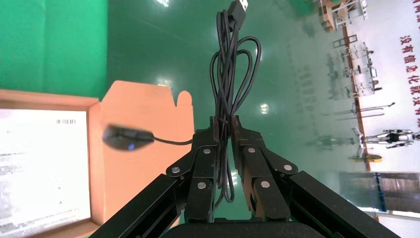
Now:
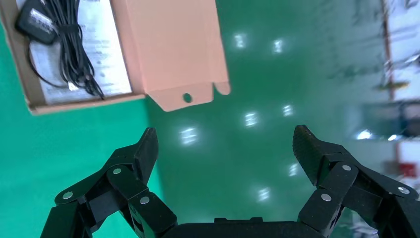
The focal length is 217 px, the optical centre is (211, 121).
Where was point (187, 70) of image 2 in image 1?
hidden
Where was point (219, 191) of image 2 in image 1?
out of view
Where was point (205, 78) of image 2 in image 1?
hidden
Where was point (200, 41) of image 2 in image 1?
[173, 155]
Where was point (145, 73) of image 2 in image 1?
[109, 197]
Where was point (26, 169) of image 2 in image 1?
out of view
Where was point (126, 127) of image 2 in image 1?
out of view
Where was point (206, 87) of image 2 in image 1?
hidden
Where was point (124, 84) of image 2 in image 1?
[83, 208]
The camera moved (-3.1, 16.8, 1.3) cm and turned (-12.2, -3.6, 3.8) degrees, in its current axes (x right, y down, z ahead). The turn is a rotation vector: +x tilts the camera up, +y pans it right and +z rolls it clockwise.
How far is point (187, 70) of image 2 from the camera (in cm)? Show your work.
In image 1: hidden, so can't triangulate
Depth by eye ≈ 50.9 cm
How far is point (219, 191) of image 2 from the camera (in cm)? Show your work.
In image 1: out of view, so can't triangulate
Depth by eye ≈ 63.0 cm
